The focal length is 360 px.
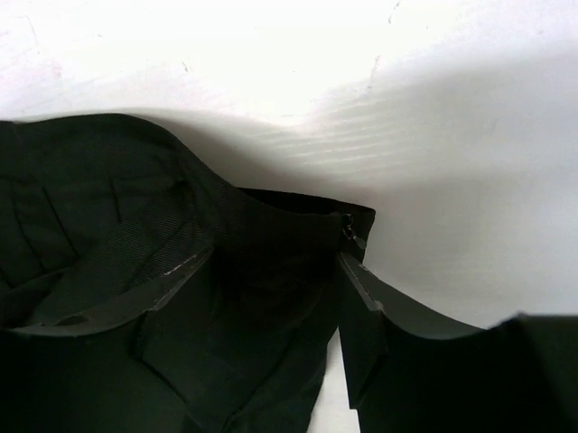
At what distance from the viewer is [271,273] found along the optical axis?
17.1 centimetres

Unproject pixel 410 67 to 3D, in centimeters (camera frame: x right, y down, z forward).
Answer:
(4.8, -6.2, 14.1)

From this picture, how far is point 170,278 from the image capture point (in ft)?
0.359

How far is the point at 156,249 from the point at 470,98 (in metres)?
0.163

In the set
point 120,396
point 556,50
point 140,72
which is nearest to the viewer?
point 120,396

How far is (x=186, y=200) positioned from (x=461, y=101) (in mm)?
135

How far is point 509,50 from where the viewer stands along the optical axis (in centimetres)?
13.0

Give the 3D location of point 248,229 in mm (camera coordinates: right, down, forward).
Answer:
(-19, 4, 160)

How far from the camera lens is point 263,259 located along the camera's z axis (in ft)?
0.546

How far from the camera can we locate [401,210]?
166 mm

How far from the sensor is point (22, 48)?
0.611 ft

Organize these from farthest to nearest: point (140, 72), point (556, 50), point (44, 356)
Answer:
point (140, 72)
point (556, 50)
point (44, 356)

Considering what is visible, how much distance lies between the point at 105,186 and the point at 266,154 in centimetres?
9.9

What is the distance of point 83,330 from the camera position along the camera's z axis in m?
0.066

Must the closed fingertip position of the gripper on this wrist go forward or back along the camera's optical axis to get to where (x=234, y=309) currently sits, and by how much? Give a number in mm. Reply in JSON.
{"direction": "forward", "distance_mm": 33}

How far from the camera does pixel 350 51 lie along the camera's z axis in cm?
14.5

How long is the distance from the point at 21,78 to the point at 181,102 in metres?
0.100

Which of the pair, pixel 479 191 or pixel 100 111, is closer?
pixel 479 191

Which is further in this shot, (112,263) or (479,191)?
(112,263)

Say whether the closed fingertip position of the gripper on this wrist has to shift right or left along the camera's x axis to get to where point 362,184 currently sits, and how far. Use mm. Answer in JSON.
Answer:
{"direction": "right", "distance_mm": 40}

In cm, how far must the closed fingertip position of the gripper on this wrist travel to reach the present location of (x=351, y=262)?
3.5

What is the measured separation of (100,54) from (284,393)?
0.695ft

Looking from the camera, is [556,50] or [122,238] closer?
[556,50]

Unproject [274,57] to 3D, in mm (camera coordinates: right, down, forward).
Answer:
(-7, -72, 154)

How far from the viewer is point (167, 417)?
9.5 centimetres

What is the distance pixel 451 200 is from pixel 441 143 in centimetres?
2.6

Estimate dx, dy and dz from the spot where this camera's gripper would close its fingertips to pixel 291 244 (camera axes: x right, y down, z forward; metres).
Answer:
(0.007, -0.006, 0.011)
